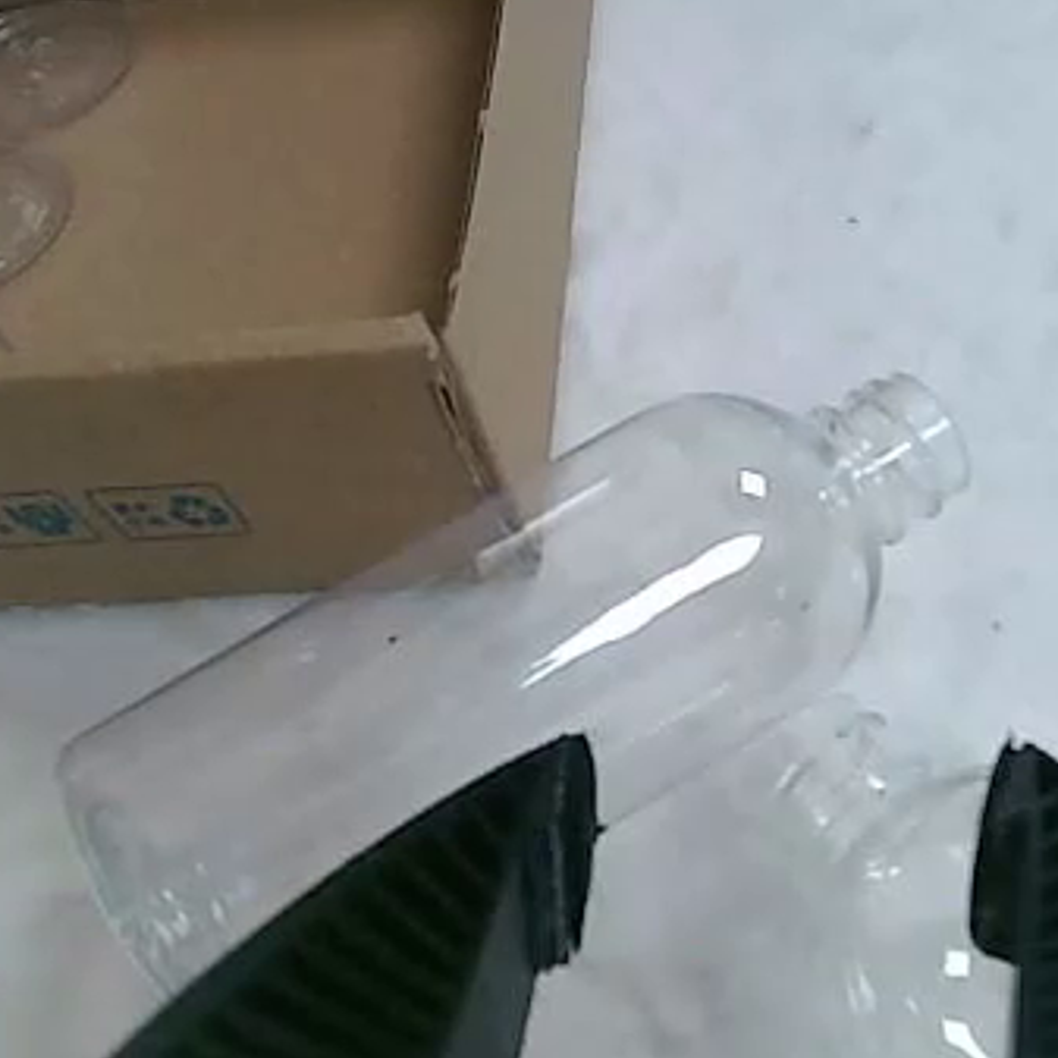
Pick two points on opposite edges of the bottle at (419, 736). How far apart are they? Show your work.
Actual span ≈ 13.5 cm
Edges: (112, 915), (951, 428)
Span in the image = √((951 - 112)² + (915 - 428)²) = 970 px
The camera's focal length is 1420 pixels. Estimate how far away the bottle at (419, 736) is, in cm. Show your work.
Depth = focal length × actual span / span in the image = 1420 × 13.5 / 970 = 19.8 cm
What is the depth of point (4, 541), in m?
0.203
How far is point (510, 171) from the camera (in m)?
0.201
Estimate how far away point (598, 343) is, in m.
0.231
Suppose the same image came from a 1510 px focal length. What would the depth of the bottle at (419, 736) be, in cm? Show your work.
Depth = focal length × actual span / span in the image = 1510 × 13.5 / 970 = 21.0 cm
